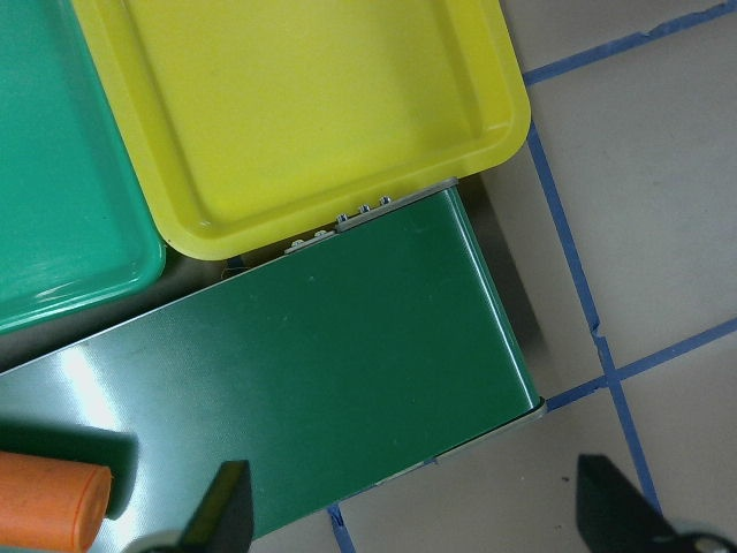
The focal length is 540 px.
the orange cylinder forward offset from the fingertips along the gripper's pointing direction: 12 centimeters
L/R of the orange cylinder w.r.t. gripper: left
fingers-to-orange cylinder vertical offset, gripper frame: 8 centimeters down
